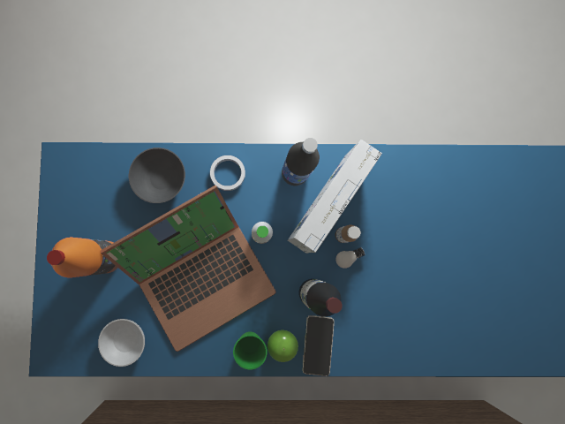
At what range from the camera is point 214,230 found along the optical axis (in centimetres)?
111.5

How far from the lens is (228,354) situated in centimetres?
113.5

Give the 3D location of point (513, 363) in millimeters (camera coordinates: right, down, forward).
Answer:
(618, 407, 1192)

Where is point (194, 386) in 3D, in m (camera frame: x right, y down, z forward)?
(-0.365, 0.722, 1.749)

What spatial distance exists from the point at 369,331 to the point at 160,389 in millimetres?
1019

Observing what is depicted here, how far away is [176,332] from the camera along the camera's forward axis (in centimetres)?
111.9

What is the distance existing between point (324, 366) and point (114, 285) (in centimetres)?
60.3

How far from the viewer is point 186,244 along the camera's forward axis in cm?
110.0

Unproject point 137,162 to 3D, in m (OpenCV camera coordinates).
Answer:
(-0.391, -0.134, 1.126)

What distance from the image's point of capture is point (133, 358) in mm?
1093

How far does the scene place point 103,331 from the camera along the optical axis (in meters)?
1.083

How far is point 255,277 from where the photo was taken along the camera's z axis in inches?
45.26

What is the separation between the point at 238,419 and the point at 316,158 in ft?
3.508

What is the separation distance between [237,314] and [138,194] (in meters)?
0.413

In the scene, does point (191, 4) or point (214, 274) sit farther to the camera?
point (191, 4)

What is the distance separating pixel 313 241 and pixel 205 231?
0.955 ft

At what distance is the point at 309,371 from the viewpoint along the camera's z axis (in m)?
1.139

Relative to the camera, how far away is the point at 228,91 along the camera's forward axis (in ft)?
6.194

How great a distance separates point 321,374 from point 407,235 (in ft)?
1.455
